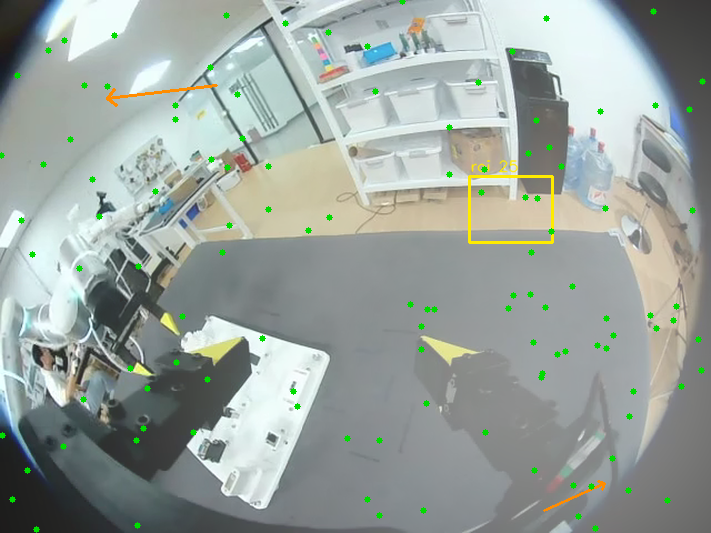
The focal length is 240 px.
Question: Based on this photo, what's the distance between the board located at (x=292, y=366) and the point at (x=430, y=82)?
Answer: 1.49 metres

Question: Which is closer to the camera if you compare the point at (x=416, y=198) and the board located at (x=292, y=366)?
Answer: the board located at (x=292, y=366)

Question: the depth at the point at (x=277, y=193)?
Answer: 2.46 metres

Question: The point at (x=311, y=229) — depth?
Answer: 1.75 metres

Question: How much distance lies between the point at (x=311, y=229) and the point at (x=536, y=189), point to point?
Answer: 1.66 metres

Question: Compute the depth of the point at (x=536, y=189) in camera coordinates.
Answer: 1.12 metres

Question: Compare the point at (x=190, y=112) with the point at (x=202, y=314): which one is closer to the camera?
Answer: the point at (x=202, y=314)

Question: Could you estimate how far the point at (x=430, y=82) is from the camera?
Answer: 1.00 metres

